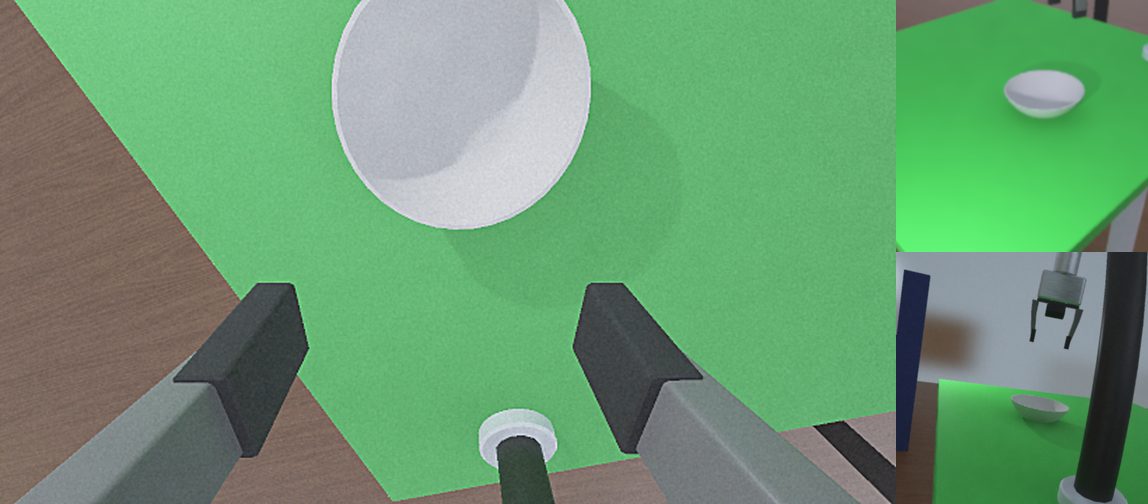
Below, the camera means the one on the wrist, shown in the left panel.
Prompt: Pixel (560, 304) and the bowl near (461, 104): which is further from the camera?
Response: pixel (560, 304)

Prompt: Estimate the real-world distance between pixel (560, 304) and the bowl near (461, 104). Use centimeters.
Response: 20.0 centimeters

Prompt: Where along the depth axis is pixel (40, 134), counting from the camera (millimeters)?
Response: 1130 millimeters

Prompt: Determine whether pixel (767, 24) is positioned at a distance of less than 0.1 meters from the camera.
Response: nope

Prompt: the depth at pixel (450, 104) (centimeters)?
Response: 24.3 centimeters

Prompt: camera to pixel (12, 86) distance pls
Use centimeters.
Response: 106.4 centimeters

